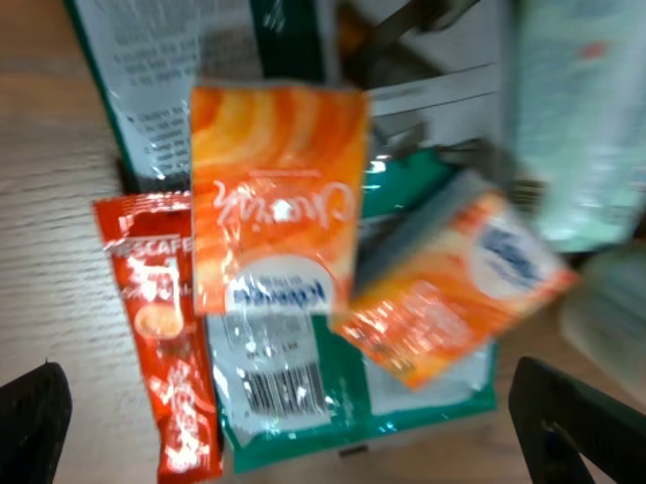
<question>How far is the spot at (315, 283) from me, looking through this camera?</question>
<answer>~14 cm.</answer>
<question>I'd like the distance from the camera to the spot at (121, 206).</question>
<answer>~14 cm.</answer>
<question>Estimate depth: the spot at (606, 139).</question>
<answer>~17 cm.</answer>
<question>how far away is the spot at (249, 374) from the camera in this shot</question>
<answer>~19 cm.</answer>
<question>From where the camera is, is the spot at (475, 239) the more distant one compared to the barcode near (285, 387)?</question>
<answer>No.</answer>
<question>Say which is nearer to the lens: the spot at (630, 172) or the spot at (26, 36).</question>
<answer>The spot at (26, 36).</answer>
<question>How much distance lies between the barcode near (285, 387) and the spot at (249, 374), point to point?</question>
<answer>~2 cm.</answer>
